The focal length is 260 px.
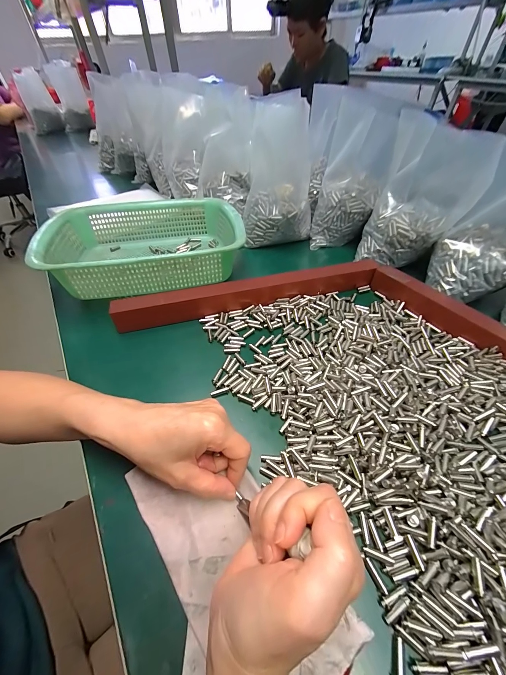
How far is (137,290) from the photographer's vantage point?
1.277 feet

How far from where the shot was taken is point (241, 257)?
55.7 cm

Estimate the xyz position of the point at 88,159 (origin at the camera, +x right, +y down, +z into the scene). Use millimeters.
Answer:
(-716, -773, 1128)

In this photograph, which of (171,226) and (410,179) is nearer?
(410,179)

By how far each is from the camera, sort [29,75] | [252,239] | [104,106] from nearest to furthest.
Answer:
[252,239] → [104,106] → [29,75]

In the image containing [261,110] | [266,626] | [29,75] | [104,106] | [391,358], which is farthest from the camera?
[29,75]

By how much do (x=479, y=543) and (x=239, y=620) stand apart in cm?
18.3

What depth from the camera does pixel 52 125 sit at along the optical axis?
1286 mm

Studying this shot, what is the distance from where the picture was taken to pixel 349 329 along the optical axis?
0.35m

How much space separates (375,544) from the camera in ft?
0.66

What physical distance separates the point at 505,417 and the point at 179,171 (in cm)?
72.1

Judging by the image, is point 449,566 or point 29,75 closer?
point 449,566

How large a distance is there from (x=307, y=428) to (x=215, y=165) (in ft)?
1.79

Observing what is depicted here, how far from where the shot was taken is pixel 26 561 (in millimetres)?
324

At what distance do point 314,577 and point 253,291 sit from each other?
31.7 centimetres

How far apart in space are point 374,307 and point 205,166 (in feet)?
1.49

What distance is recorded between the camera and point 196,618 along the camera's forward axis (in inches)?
6.87

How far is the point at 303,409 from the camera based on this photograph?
0.894 ft

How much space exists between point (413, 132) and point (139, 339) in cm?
47.6

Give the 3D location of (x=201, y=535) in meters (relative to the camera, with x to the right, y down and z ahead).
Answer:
(-0.041, 0.155, 0.203)

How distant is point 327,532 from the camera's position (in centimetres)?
12.2

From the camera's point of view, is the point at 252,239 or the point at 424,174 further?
the point at 252,239

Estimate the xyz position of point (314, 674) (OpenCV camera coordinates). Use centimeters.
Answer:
(3.7, 20.3, 15.7)
